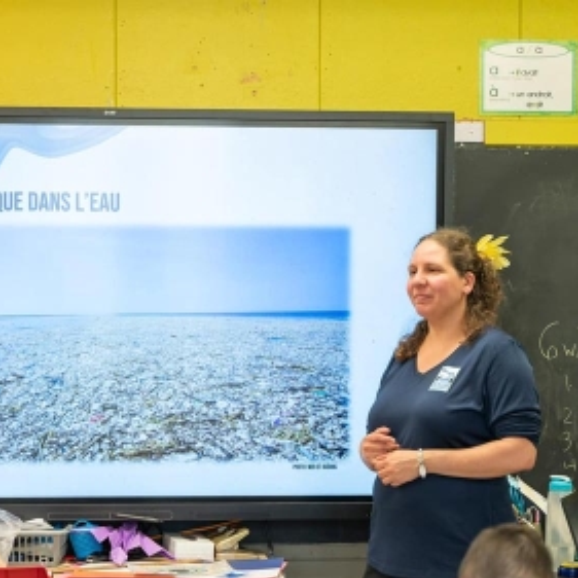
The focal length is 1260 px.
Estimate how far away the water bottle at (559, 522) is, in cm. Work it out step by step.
Opposite edges: (554, 474), (557, 569)
Physical size: about 29.5 cm
Size in the image = sqrt((557 - 554)^2 + (569 - 474)^2) = 95 px
Distance from the camera = focal length * physical size / size in the image = 1260 * 29.5 / 95 = 391.3 cm
